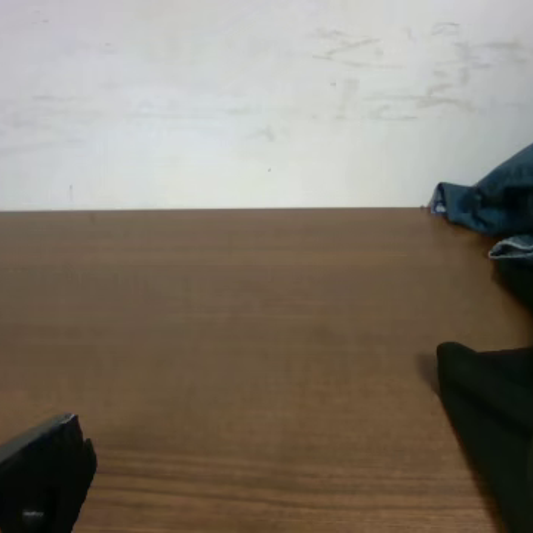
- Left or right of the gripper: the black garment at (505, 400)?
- right
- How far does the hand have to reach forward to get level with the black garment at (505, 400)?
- 169 mm
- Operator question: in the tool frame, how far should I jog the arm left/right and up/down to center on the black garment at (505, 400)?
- 124 mm to the right / 132 mm down
